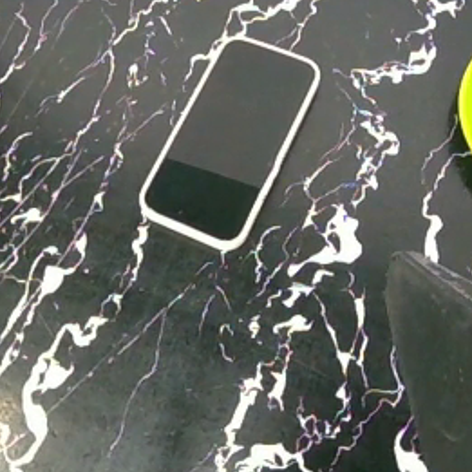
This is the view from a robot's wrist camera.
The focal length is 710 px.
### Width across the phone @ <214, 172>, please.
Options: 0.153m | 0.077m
0.077m

